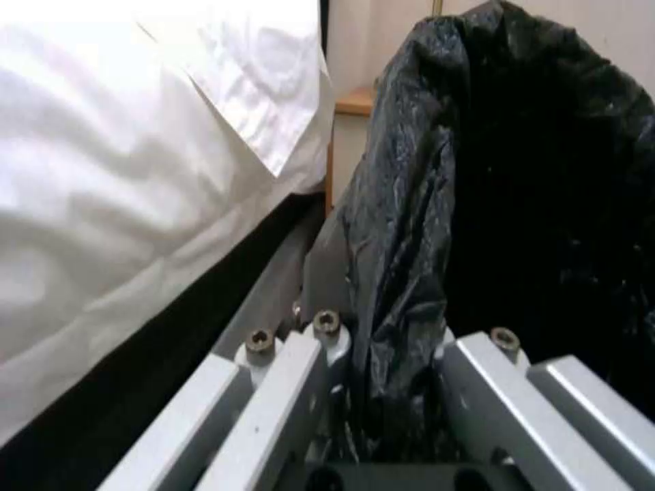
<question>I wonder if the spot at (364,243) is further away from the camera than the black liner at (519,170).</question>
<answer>nope</answer>
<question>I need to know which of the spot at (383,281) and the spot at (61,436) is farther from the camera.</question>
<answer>The spot at (61,436) is further away.</answer>
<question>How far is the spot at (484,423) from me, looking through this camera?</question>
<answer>It's roughly 3.1 inches from the lens.</answer>
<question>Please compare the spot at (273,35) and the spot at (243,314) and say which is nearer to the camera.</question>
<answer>The spot at (273,35) is closer.</answer>
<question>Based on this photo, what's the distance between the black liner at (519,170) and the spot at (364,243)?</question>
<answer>4.6 inches or so.</answer>
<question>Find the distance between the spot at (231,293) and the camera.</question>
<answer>Close to 22.4 inches.</answer>
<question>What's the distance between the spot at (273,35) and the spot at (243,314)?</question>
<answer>Roughly 14.1 inches.</answer>
